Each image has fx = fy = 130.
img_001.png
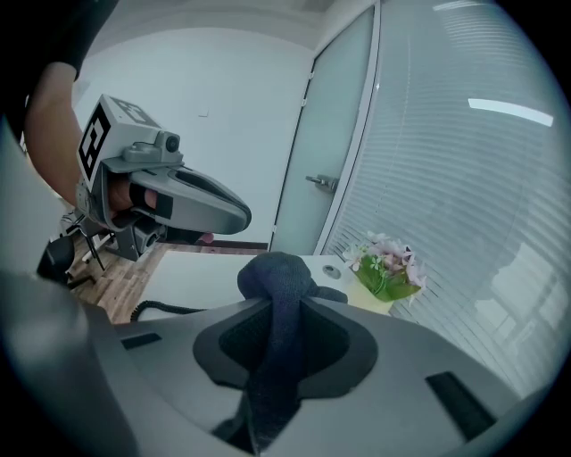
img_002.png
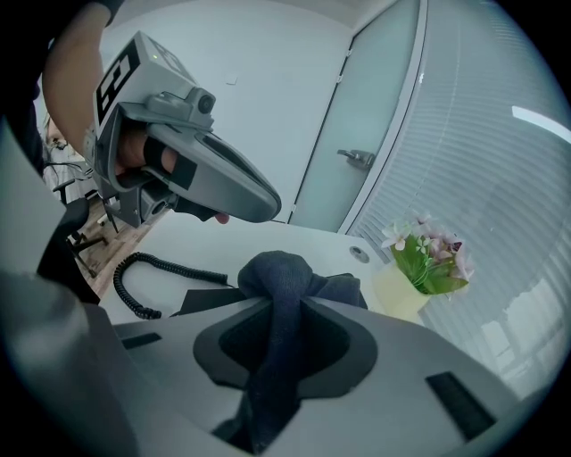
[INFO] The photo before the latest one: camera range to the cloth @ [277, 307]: 93 millimeters.
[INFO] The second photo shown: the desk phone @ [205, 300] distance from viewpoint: 127 millimeters.
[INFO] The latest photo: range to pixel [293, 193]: 1461 millimeters.
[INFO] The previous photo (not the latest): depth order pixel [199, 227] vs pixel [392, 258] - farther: Pixel [392, 258].
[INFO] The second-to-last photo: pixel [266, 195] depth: 1414 millimeters.
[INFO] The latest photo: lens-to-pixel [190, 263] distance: 189 millimeters.
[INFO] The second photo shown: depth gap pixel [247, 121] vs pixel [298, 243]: 687 millimeters.
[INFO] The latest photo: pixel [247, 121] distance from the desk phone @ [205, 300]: 1390 millimeters.
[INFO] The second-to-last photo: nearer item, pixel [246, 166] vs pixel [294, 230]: Pixel [294, 230].
